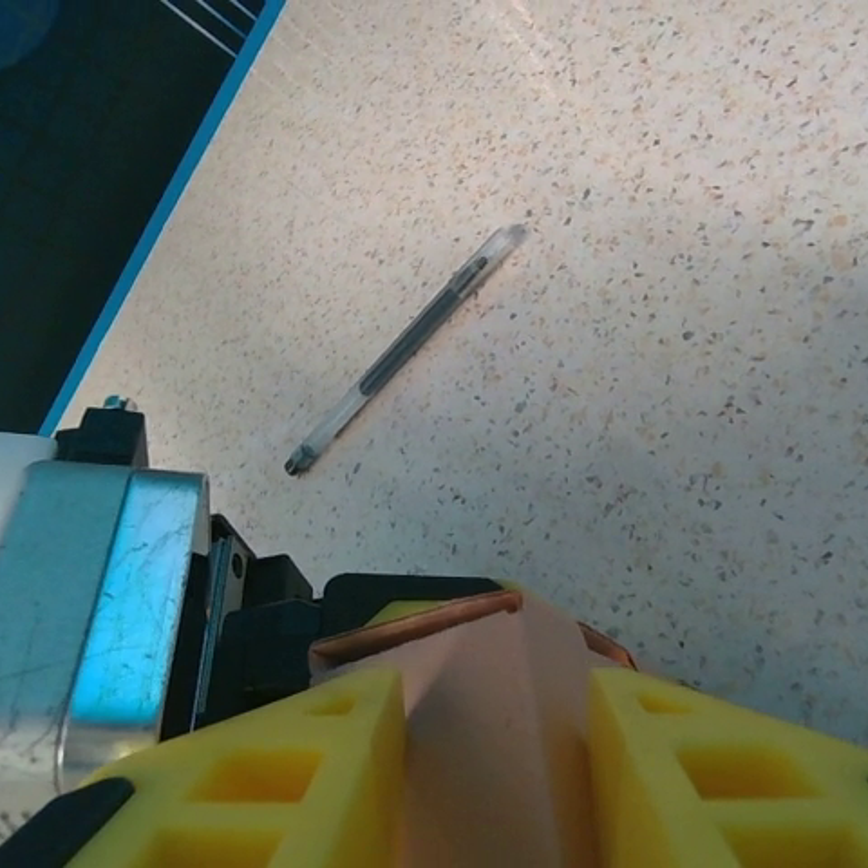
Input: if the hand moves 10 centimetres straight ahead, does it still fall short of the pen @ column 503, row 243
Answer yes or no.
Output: yes
